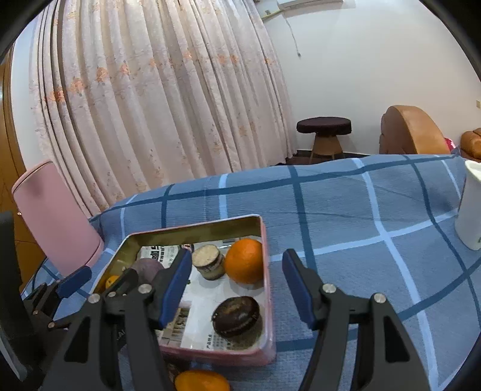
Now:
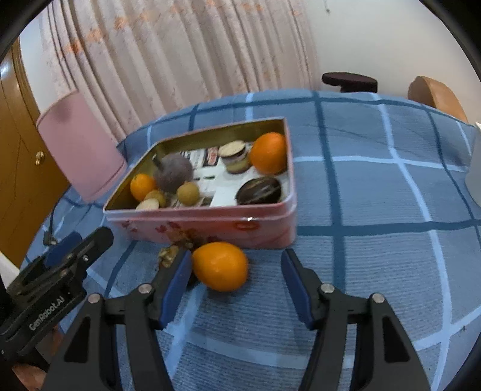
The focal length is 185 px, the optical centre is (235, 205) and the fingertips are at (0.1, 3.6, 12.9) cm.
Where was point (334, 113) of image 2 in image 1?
[315, 195]
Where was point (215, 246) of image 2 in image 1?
[196, 374]
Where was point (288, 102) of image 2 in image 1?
[265, 187]
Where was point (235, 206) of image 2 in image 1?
[212, 343]
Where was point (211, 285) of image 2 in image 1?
out of view
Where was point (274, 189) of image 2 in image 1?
[250, 319]
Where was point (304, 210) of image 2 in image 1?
[284, 323]
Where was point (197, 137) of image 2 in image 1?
[170, 232]
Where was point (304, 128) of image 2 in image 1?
[283, 217]
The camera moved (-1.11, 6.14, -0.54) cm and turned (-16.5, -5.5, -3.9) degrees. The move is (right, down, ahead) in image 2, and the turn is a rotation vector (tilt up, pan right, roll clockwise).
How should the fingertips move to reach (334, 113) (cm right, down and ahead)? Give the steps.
Match in image 1: (315, 195)
Lens distortion: too large to triangulate
Depth: about 20.8 cm
Right of the camera: about 14.0 cm
Down from the camera: about -13.0 cm
Offset = (right, down, depth) - fingertips = (14.0, -13.0, 20.8) - (0.1, 3.6, 12.9) = (13.9, -16.6, 7.9) cm
Would closing now pinch that exact spot? no
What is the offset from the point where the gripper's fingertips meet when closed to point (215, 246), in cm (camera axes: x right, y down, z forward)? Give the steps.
Match in image 1: (196, 374)
Lens distortion: too large to triangulate
Depth: about 12.2 cm
Right of the camera = (x - centre x) * depth / focal length = (215 - 235) * 12.2 / 185 = -1.3 cm
Down from the camera = (y - centre y) * depth / focal length = (246 - 205) * 12.2 / 185 = 2.7 cm
Offset = (right, down, depth) - fingertips = (-1.3, 2.7, 12.2) - (0.1, 3.6, 12.9) = (-1.4, -0.9, -0.7) cm
Would closing now pinch that exact spot? maybe
